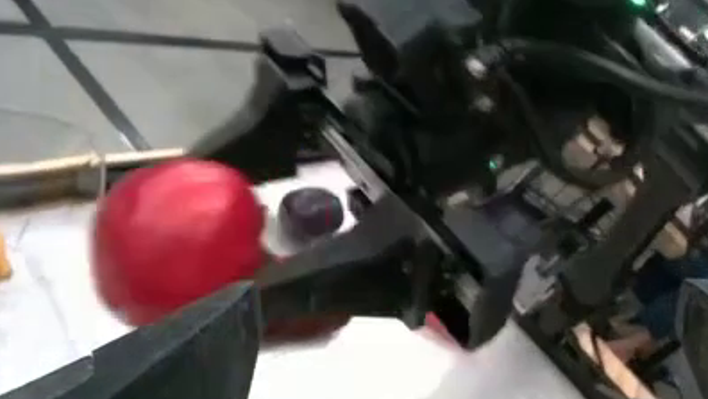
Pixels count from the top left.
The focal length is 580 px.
Distance of the surface at x=251, y=174 from the lens? 27.9 centimeters
Is the surface at x=29, y=79 further back in the scene than the small dark plum at x=311, y=212? yes
Okay, how far behind the surface at x=351, y=355 does the surface at x=181, y=108 sit? 186.7 centimeters
How far is the surface at x=213, y=74 from me, looking through this camera? 278.9 centimeters
